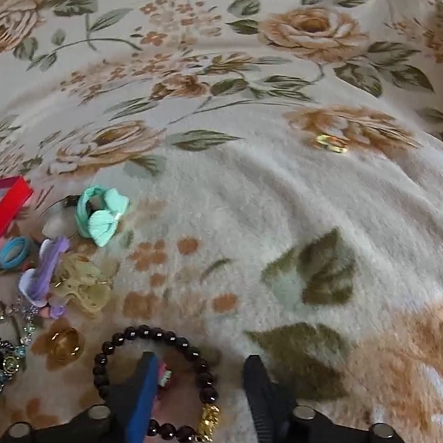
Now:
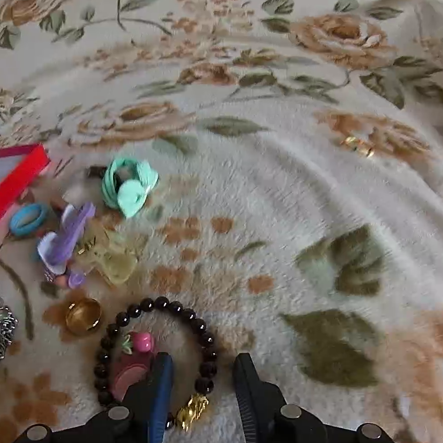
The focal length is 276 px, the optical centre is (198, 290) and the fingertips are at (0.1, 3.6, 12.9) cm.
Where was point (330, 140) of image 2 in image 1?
[301, 141]
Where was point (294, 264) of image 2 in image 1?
[260, 279]
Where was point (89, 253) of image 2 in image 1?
[64, 286]
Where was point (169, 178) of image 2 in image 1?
[139, 202]
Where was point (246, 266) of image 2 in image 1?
[211, 286]
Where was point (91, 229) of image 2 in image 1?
[62, 263]
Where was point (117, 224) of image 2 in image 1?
[92, 254]
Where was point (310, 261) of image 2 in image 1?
[277, 274]
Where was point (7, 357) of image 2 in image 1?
[5, 386]
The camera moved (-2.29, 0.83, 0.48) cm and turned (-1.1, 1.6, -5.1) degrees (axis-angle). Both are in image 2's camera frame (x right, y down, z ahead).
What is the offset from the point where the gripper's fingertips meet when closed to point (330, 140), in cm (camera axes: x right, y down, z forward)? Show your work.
In image 1: (301, 141)
Lens distortion: too large to triangulate
Depth ≈ 20.4 cm
Right of the camera ≈ 12.1 cm
Down from the camera ≈ -13.7 cm
Offset = (right, down, depth) - fingertips = (12.1, -13.7, 20.4) - (0.1, 3.6, 12.9) = (12.0, -17.3, 7.5) cm
Between the fingers? no
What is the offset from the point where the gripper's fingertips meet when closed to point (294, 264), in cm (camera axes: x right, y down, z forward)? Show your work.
In image 1: (260, 279)
Lens distortion: too large to triangulate
Depth ≈ 14.4 cm
Right of the camera ≈ 5.3 cm
Down from the camera ≈ -1.4 cm
Offset = (right, down, depth) - fingertips = (5.3, -1.4, 14.4) - (0.1, 3.6, 12.9) = (5.2, -5.0, 1.5) cm
Between the fingers? no
